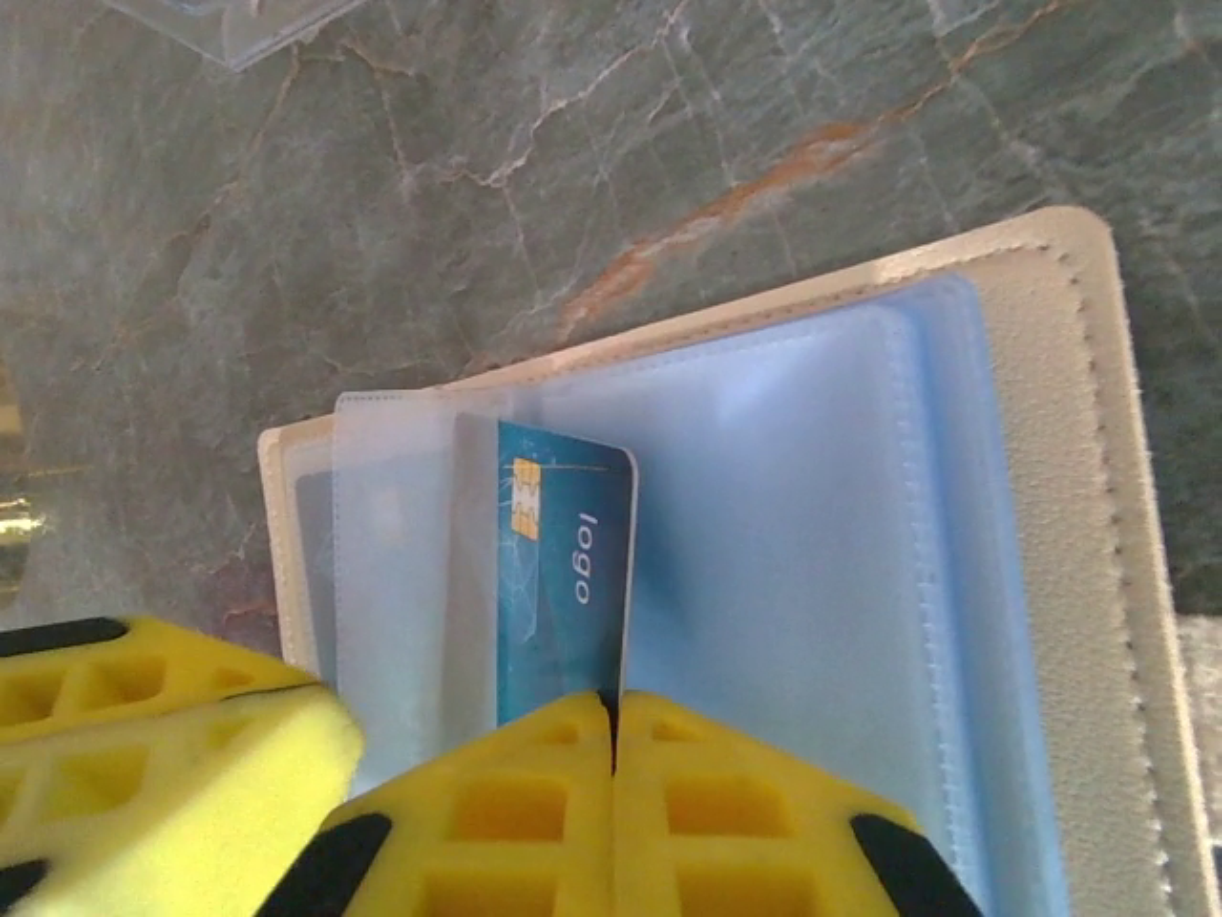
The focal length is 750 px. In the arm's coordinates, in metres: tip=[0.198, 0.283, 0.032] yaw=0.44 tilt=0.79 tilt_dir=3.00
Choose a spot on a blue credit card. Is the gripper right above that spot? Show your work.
Blue credit card: pixel (564, 575)
Spot straight below the gripper: (686, 699)
Error right in the picture ≈ -0.012 m
Error up in the picture ≈ 0.018 m
Picture right, in the arm's axes = (cos(yaw), sin(yaw)) = (cos(0.44), sin(0.44)) = (0.905, 0.426)
Picture up, in the arm's axes = (-sin(yaw), cos(yaw)) = (-0.426, 0.905)
Move = error right × picture right + error up × picture up = -0.012 × (0.905, 0.426) + 0.018 × (-0.426, 0.905) = (-0.019, 0.011) m
New position = tip + move = (0.198, 0.283) + (-0.019, 0.011) = (0.179, 0.294) m
Distance to move = √((-0.019)² + 0.011²) = 0.022 m
Lined up (within 0.02 m)? 0.022 ≥ 0.02, so no
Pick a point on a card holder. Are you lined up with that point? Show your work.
Card holder: pixel (1070, 575)
Spot straight below the gripper: (686, 699)
Error right in the picture ≈ 0.046 m
Error up in the picture ≈ 0.023 m
Picture right, in the arm's axes = (cos(yaw), sin(yaw)) = (cos(0.44), sin(0.44)) = (0.905, 0.426)
Picture up, in the arm's axes = (-sin(yaw), cos(yaw)) = (-0.426, 0.905)
Move = error right × picture right + error up × picture up = 0.046 × (0.905, 0.426) + 0.023 × (-0.426, 0.905) = (0.032, 0.040) m
New position = tip + move = (0.198, 0.283) + (0.032, 0.040) = (0.230, 0.323) m
Distance to move = √(0.032² + 0.040²) = 0.051 m
Lined up (within 0.02 m)? 0.051 ≥ 0.02, so no
